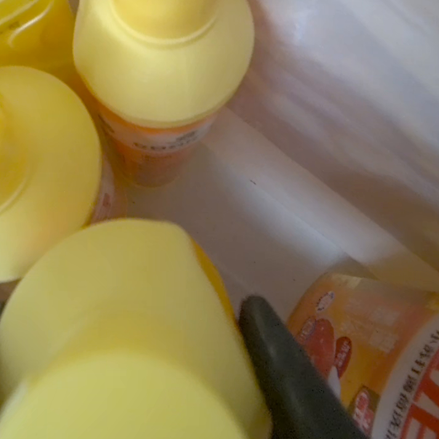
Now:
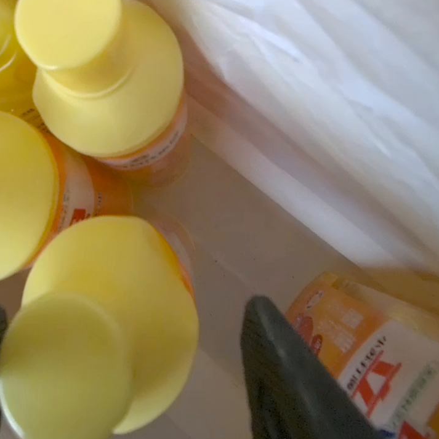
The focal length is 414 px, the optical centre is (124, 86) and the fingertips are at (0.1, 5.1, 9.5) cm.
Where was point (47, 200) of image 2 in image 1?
[94, 175]
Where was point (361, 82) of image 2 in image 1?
out of view
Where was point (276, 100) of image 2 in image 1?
[383, 52]
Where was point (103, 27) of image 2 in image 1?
out of view
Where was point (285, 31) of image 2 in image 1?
out of view
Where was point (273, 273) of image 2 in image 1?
[273, 274]
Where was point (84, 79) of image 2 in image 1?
[174, 15]
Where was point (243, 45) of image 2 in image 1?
out of view
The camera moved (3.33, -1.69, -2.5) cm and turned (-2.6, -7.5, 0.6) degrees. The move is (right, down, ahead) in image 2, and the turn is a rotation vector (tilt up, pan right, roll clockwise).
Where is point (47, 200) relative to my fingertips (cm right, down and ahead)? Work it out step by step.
In image 1: (94, 175)
Lens distortion: small
With the camera's turn undone = (94, 175) rotated by (2.6, 7.5, -0.6) degrees = (149, 155)
Parallax in x = 149 - 47 = 102 px
Pixels from centre = 149 - 124 = 25 px
Depth = (focal length * move right - pixels from centre * move ahead) / parallax = (414 * 3.33 - 25 * (-2.5)) / 102 = (1378.62 - (-62.5)) / 102 = 1441.12 / 102 = 14.1 cm
Right of the camera ~ -2.6 cm
Down from the camera ~ 3.6 cm
Offset = (right, down, depth) - fingertips = (-2.6, 3.6, 14.1) - (0.1, 5.1, 9.5) = (-2.7, -1.5, 4.6) cm
Between the fingers? no
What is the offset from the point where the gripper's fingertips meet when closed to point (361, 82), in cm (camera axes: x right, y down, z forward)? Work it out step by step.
In image 1: out of view, so can't triangulate
Estimated depth ~ 7.8 cm
Right of the camera = (x - centre x) * depth / focal length = (361 - 124) * 7.8 / 414 = 4.5 cm
Down from the camera = (y - centre y) * depth / focal length = (82 - 86) * 7.8 / 414 = -0.1 cm
Offset = (right, down, depth) - fingertips = (4.5, -0.1, 7.8) - (0.1, 5.1, 9.5) = (4.4, -5.2, -1.7) cm
Between the fingers? no
